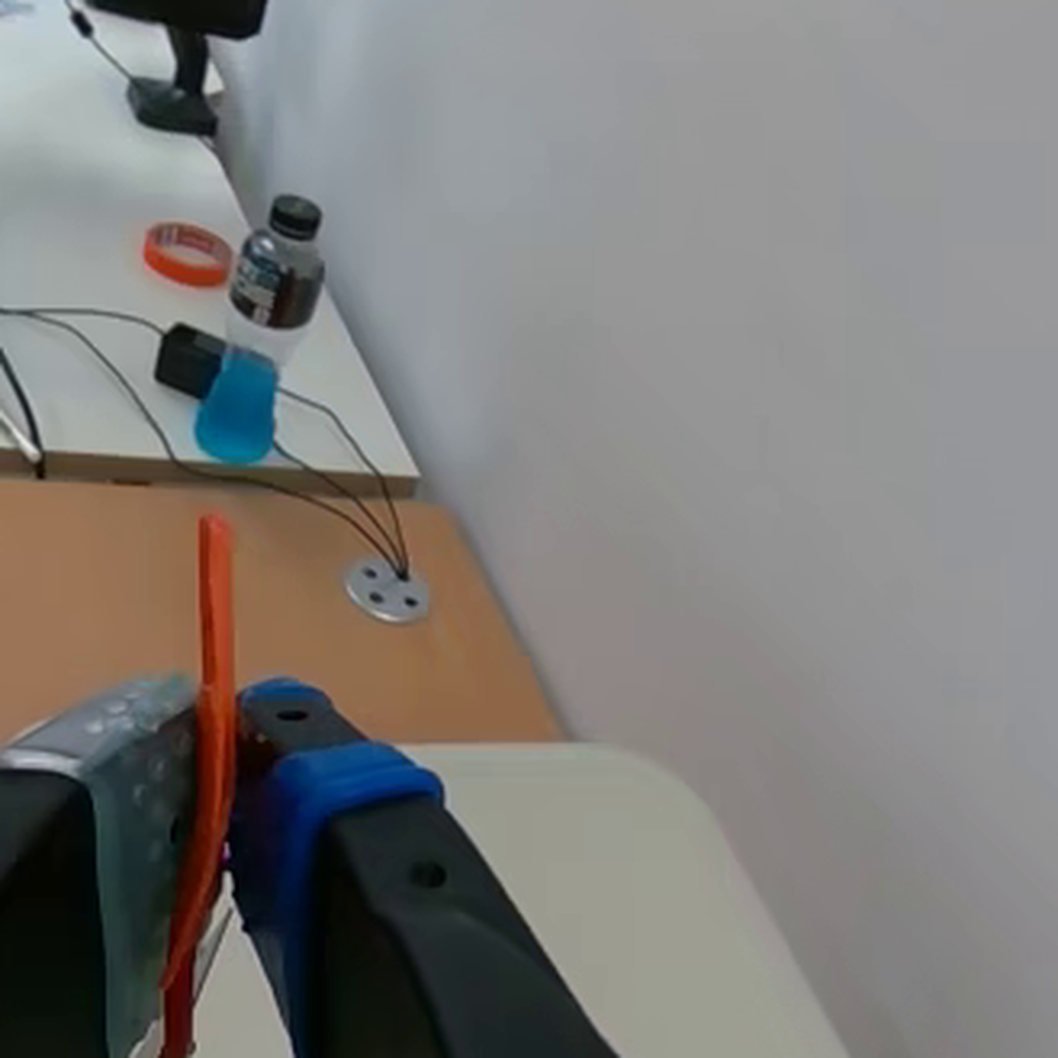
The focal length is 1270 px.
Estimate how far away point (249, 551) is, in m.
1.00
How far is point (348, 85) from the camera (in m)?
1.28
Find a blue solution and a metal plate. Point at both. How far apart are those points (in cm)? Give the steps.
Blue solution: pixel (236, 419), depth ≈ 104.5 cm
Metal plate: pixel (393, 596), depth ≈ 101.3 cm
Gap in the image plane ≈ 19.8 cm
Depth gap = 104.5 − 101.3 = 3.2 cm
Distance = √(gap in the image plane² + depth gap²) = √(19.8² + 3.2²) = 20.1 cm
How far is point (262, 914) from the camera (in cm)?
11.4
